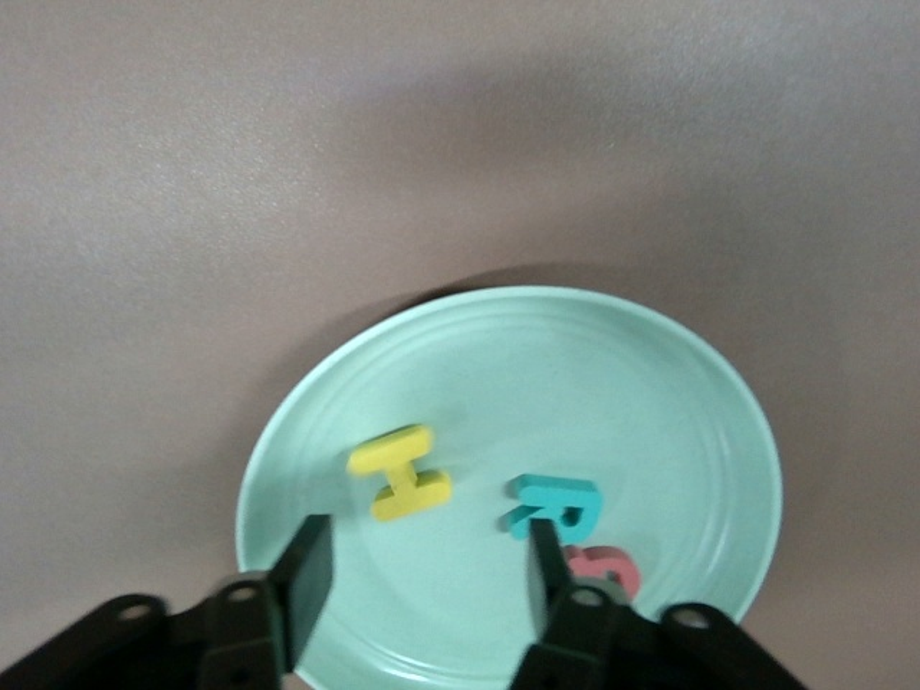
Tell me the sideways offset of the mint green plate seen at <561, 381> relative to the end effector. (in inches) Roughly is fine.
right 2
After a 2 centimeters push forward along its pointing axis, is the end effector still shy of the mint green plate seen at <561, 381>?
Yes.
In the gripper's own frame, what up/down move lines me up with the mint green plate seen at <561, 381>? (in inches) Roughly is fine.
up 2
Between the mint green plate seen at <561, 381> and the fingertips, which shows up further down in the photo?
The fingertips.
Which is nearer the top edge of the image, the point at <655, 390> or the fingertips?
The point at <655, 390>.
